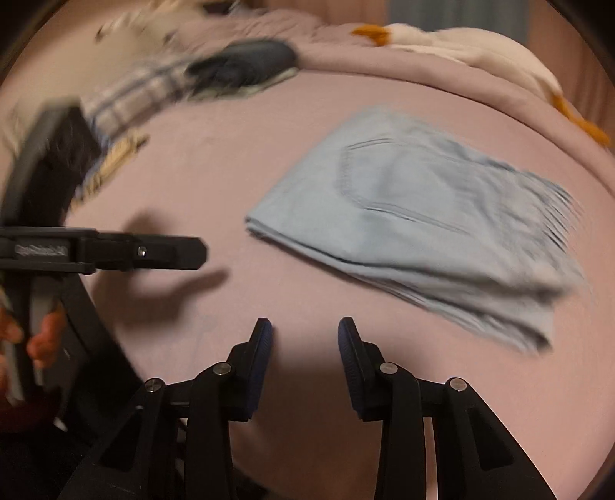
Weighing the spot at pixel (x=242, y=72) against the spot at pixel (x=439, y=397) for camera distance, the nearer is the spot at pixel (x=439, y=397).
The camera depth at the spot at pixel (x=110, y=241) is 3.7 inches.
The estimated distance from the spot at pixel (x=242, y=72) to the spot at pixel (x=439, y=397) is 25.4 inches.
The distance between the lens and the spot at pixel (x=113, y=297) is 7.1 inches.
From the camera's viewpoint, the closer of the spot at pixel (x=171, y=172) and the spot at pixel (x=347, y=148) is the spot at pixel (x=347, y=148).
The camera depth at the spot at pixel (x=477, y=108) is 14.7 inches.
